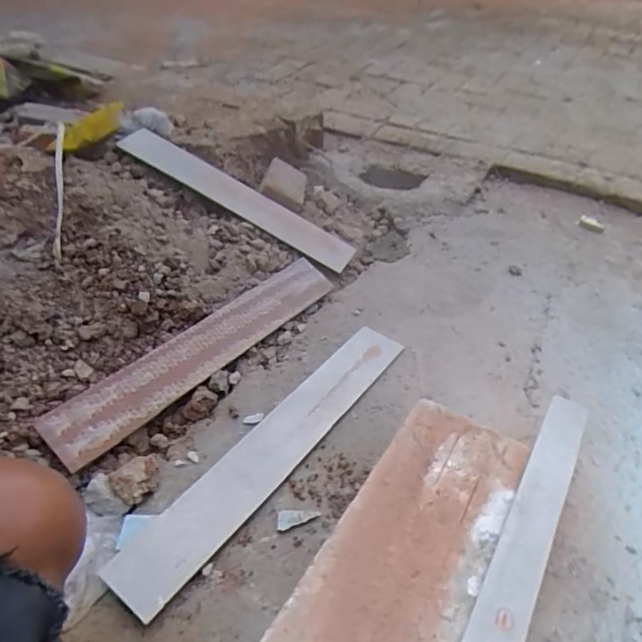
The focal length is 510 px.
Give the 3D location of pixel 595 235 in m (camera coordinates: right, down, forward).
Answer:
(0.697, -0.218, 1.289)

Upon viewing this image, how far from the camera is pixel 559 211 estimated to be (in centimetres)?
138.1

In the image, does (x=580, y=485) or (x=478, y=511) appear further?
(x=580, y=485)

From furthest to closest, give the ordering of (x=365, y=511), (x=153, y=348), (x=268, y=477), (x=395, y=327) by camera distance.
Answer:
(x=395, y=327) > (x=153, y=348) > (x=268, y=477) > (x=365, y=511)

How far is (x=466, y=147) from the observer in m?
1.592

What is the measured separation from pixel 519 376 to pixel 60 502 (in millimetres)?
784

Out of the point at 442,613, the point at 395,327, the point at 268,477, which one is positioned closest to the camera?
the point at 442,613

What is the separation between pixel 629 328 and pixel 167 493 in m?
0.929

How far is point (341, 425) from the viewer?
831mm

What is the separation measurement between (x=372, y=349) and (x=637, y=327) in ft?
1.816

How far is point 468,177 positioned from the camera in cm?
147.7

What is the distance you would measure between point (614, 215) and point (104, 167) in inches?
51.79

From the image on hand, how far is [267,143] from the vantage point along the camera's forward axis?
1507 millimetres

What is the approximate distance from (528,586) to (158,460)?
1.768ft

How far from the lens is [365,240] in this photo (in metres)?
1.307

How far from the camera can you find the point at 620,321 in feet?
3.451

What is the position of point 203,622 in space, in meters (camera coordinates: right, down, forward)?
(-0.142, 0.361, 0.612)

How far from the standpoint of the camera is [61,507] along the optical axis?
354 mm

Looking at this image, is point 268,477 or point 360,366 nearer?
point 268,477

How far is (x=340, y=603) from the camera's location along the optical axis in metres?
0.530

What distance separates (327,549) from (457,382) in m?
0.432

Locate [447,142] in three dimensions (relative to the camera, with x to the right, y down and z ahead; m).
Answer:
(0.403, -0.568, 1.609)

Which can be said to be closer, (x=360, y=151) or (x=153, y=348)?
(x=153, y=348)
